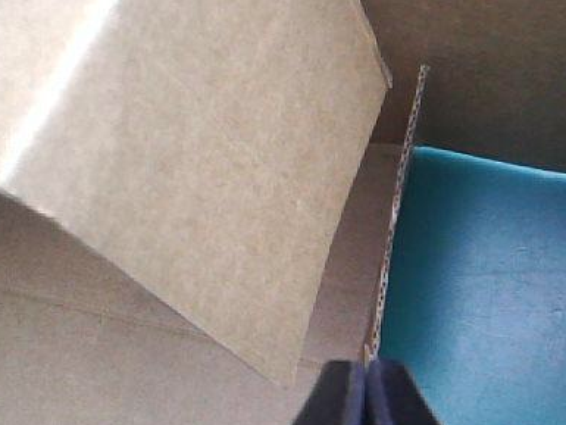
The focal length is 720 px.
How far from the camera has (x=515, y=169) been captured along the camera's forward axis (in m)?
0.293

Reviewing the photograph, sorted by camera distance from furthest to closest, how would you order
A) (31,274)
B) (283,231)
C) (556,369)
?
(31,274), (556,369), (283,231)

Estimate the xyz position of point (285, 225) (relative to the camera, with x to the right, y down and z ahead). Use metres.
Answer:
(0.001, 0.004, 0.206)

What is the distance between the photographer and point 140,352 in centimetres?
32.2

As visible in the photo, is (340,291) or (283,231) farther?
(340,291)

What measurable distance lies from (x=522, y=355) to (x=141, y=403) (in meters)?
0.160

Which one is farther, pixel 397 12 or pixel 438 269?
pixel 438 269

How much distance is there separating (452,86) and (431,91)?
0.011 metres

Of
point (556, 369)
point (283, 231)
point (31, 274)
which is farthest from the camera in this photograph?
point (31, 274)

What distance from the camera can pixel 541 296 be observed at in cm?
27.6

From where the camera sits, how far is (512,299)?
27.9 cm

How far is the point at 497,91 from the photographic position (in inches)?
9.45

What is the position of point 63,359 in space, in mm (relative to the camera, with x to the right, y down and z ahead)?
(-96, 65, 333)

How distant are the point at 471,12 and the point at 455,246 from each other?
11.6 centimetres

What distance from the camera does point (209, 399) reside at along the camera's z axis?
0.306 metres

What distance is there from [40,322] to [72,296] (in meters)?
0.019

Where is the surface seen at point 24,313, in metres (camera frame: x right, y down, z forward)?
(-0.117, 0.046, 0.347)

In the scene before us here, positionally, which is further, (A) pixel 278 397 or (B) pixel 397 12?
(A) pixel 278 397

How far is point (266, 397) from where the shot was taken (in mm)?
299

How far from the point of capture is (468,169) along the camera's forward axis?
29.9 centimetres

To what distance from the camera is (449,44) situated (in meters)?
0.221

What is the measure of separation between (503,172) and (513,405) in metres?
0.093

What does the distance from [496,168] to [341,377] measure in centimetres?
20.7
